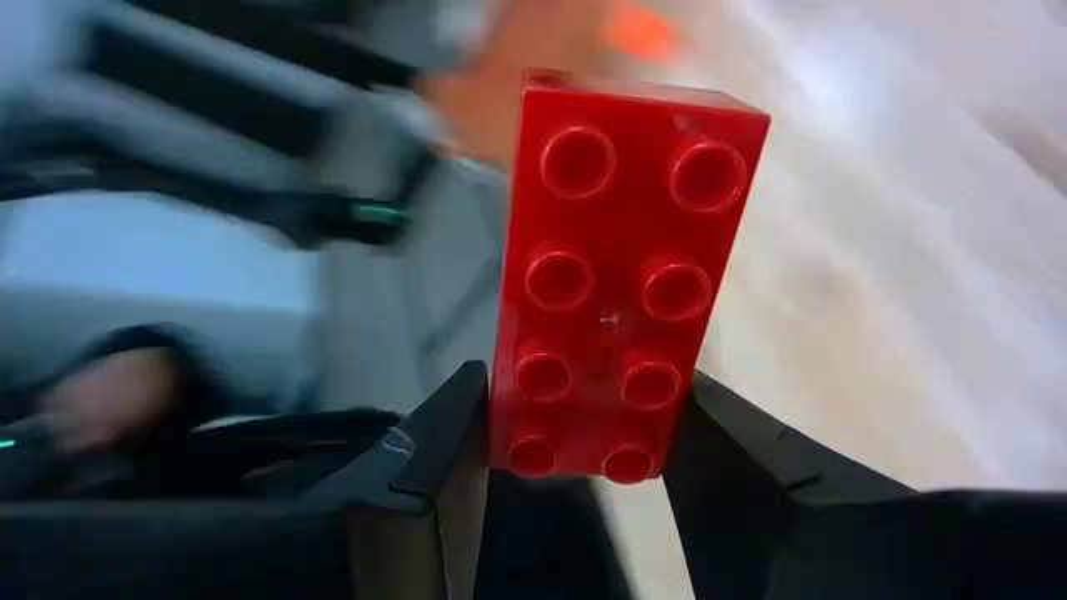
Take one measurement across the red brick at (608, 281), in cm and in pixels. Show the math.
Physical span ≈ 3.0 cm
Opposite edges: (504, 268), (716, 296)
Apparent span = √((716 - 504)² + (296 - 268)²) = 214 px
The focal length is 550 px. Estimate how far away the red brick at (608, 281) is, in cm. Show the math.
Distance = focal length · physical span / apparent span = 550 · 3.0 / 214 = 7.7 cm
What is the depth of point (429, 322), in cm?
251.8
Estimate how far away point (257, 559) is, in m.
0.034
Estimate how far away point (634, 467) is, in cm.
9.1
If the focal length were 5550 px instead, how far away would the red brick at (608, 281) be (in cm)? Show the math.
Distance = focal length · physical span / apparent span = 5550 · 3.0 / 214 = 77.8 cm
